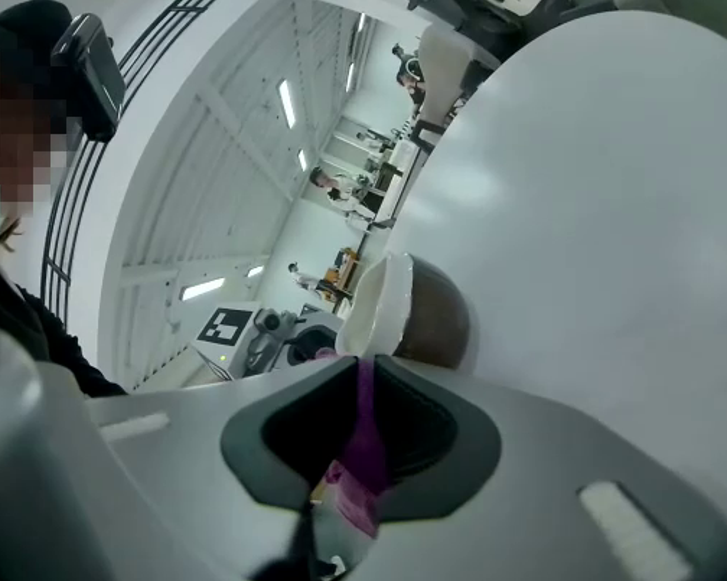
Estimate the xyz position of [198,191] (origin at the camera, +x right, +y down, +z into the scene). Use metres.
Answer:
(-1.853, -1.047, 1.942)

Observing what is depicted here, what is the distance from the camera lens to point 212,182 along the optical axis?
6.954 ft

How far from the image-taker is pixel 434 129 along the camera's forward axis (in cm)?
75.5

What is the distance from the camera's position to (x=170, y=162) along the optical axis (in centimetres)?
133.1

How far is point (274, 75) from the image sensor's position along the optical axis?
6.284 ft

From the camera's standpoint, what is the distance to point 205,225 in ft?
7.925

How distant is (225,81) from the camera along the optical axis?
1.315 meters

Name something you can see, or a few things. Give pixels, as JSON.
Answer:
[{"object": "mug", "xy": [413, 309]}]

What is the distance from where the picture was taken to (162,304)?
2.093 meters

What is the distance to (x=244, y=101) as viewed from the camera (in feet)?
5.817
